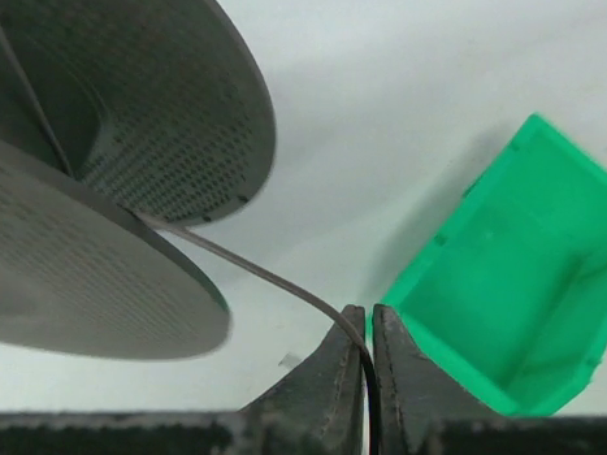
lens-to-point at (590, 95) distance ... 47.9 centimetres
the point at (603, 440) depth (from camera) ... 3.1 centimetres
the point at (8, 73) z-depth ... 16.1 centimetres
